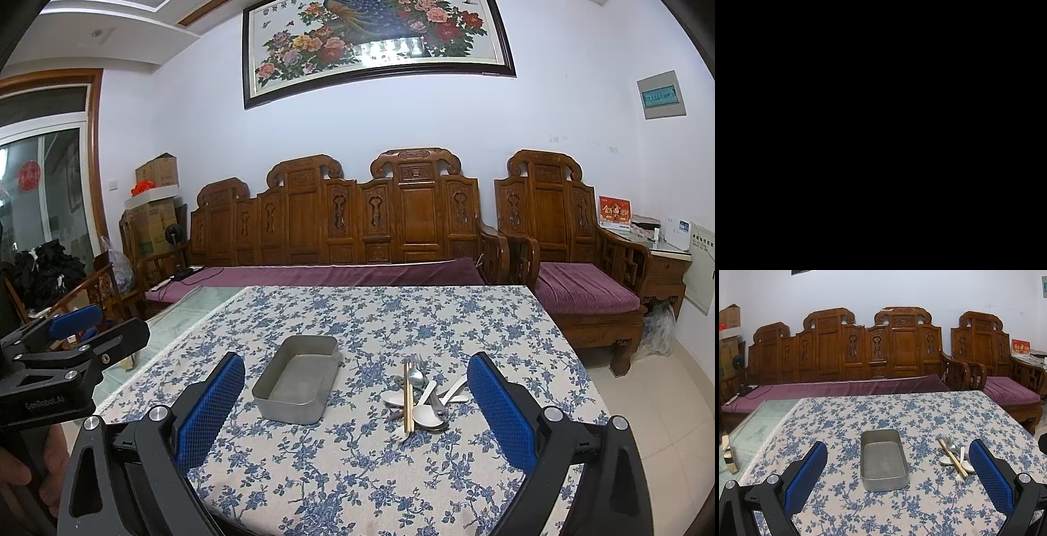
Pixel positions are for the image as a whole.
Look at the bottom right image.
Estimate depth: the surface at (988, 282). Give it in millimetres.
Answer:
1237 mm
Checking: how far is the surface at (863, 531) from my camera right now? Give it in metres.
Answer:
0.308 m
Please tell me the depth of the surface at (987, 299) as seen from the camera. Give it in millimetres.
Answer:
1319 mm
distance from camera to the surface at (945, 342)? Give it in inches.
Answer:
60.8 in
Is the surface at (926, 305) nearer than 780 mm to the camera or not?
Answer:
no
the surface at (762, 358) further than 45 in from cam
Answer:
yes
